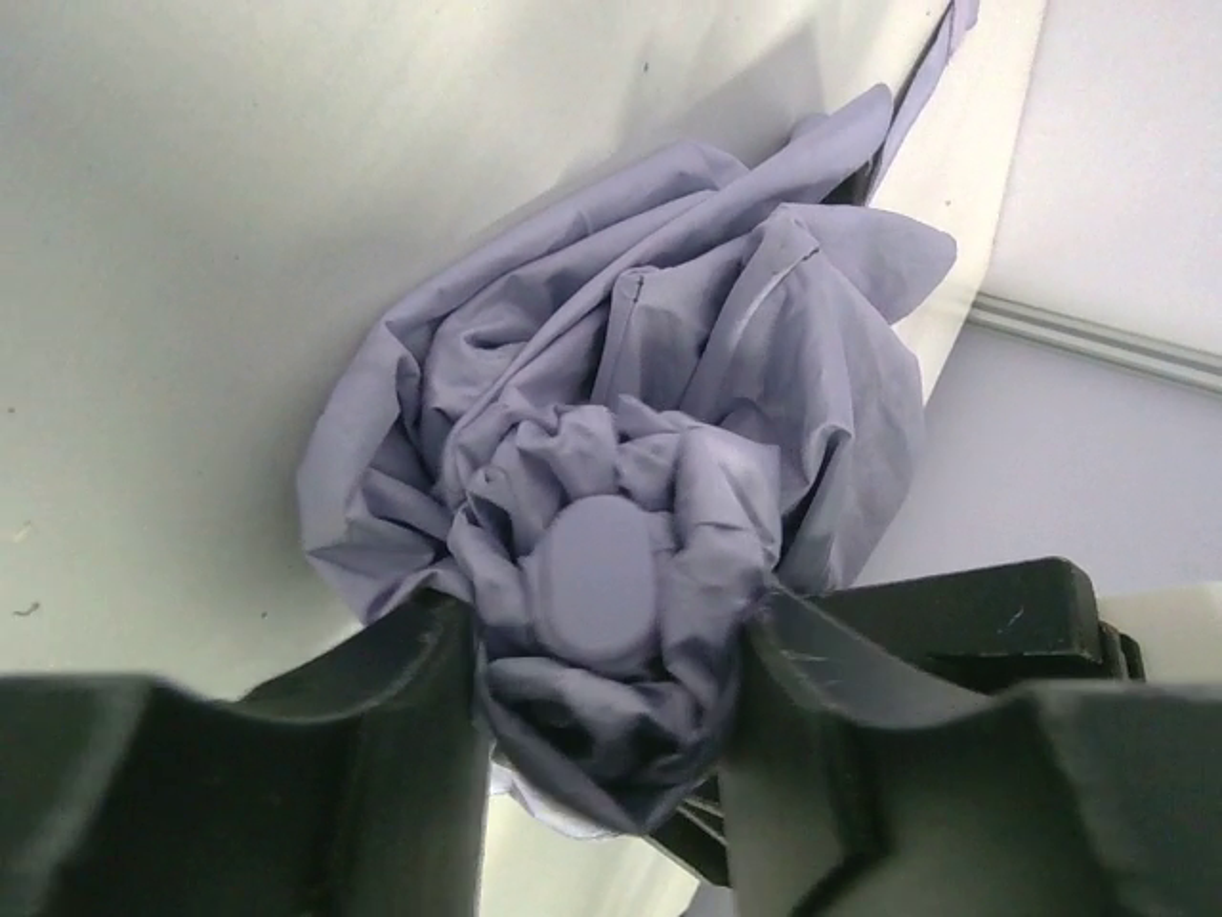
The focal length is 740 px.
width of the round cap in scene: 2 cm
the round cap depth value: 11 cm
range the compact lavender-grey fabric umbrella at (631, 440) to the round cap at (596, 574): 2 cm
